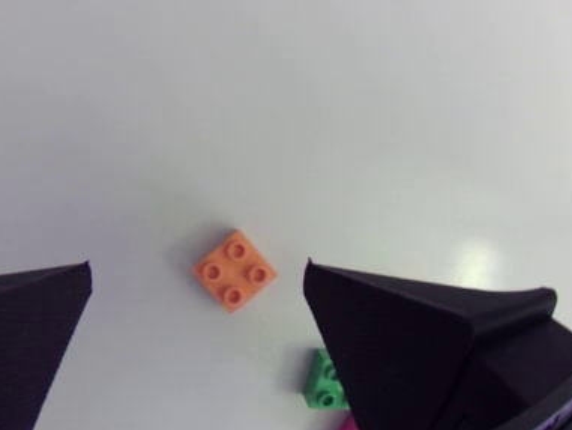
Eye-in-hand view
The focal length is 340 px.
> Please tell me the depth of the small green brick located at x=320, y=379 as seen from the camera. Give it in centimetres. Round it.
Depth: 17 cm.
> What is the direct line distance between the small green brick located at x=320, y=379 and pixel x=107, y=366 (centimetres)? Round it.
It comes to 12 cm.
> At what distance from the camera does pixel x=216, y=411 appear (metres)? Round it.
Depth: 0.18 m.
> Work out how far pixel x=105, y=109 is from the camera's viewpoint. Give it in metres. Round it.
0.18 m from the camera.
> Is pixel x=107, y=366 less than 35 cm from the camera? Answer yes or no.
yes
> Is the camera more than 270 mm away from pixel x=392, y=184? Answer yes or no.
no
